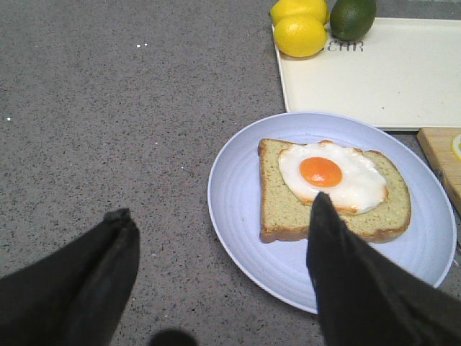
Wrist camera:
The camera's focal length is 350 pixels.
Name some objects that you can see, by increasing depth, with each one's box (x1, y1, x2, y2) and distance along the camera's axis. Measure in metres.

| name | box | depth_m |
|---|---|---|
| light purple plate | [207, 112, 456, 313] | 0.317 |
| bread slice | [258, 138, 411, 243] | 0.319 |
| fried egg | [278, 141, 388, 214] | 0.333 |
| wooden cutting board | [417, 128, 461, 214] | 0.397 |
| yellow lemon | [274, 14, 327, 57] | 0.488 |
| white tray | [276, 18, 461, 130] | 0.507 |
| green avocado | [330, 0, 377, 41] | 0.522 |

